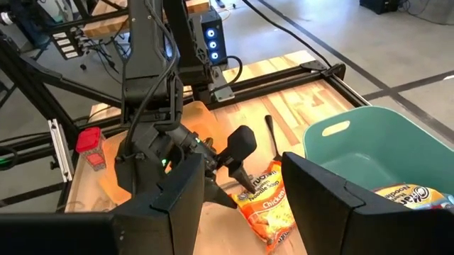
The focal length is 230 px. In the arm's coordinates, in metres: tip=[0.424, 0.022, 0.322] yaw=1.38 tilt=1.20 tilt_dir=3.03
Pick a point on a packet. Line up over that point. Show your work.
Packet: pixel (266, 198)
Going straight down, the gripper lands: below the picture
Error right in the picture: about 0.005 m
Error up in the picture: about 0.146 m
Picture right, in the arm's axes = (cos(yaw), sin(yaw)) = (cos(1.38), sin(1.38)) = (0.190, 0.982)
Picture up, in the arm's axes = (-sin(yaw), cos(yaw)) = (-0.982, 0.190)
Move = error right * picture right + error up * picture up = 0.005 * (0.190, 0.982) + 0.146 * (-0.982, 0.190) = (-0.142, 0.033) m
Goal = tip + move = (0.424, 0.022) + (-0.142, 0.033) = (0.282, 0.055) m
Distance to move = sqrt((-0.142)^2 + 0.033^2) = 0.146 m
Lined up before moving (within 0.02 m)? 0.146 >= 0.02, so no
